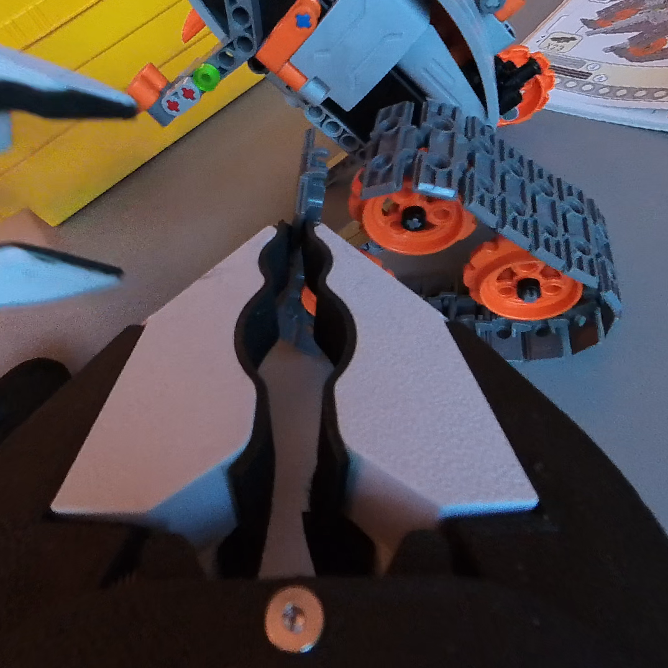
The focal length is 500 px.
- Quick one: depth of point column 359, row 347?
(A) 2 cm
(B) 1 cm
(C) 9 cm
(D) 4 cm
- C
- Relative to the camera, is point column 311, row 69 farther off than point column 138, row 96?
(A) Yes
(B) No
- B
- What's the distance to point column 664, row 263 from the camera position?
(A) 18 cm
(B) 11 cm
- A
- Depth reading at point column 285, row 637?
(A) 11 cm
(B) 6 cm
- B
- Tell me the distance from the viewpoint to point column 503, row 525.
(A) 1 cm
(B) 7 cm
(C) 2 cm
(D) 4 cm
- B
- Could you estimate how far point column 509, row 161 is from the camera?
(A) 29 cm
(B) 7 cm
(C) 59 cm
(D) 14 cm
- D
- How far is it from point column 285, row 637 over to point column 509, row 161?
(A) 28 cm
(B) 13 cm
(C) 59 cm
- B
